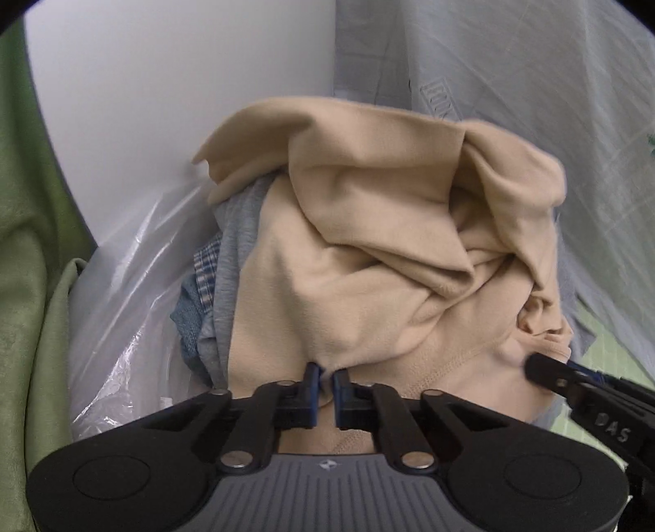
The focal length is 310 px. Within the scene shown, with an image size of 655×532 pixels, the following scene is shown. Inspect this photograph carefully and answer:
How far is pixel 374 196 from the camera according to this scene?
170mm

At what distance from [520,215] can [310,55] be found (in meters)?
0.342

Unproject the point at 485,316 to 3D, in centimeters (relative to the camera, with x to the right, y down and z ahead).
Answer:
(8.5, 2.5, 14.9)

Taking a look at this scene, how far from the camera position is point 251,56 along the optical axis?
0.862ft

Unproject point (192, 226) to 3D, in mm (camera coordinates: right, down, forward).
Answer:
(-125, -39, 266)

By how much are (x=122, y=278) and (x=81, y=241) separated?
0.062 metres

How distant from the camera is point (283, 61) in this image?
305 mm

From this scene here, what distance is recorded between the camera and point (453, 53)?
0.949ft

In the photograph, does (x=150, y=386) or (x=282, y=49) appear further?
(x=282, y=49)

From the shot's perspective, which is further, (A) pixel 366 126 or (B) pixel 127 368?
(B) pixel 127 368

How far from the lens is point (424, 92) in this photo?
326 millimetres

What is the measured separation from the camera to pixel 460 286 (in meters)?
0.148

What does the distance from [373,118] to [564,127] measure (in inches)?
11.94

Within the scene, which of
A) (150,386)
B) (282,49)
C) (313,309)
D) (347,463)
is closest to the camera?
(347,463)

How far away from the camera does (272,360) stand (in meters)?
0.153

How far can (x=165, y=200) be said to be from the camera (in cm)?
24.0

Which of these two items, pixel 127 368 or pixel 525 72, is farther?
pixel 525 72

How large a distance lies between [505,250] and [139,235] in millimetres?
265

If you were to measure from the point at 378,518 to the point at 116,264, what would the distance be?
24.6 cm

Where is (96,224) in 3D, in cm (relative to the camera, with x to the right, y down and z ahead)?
(-18.7, -4.0, 19.8)

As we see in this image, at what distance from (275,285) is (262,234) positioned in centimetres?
3.5

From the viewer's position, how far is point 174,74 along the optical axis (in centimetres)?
20.1

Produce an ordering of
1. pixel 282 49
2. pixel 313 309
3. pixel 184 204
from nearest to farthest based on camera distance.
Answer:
pixel 313 309
pixel 184 204
pixel 282 49
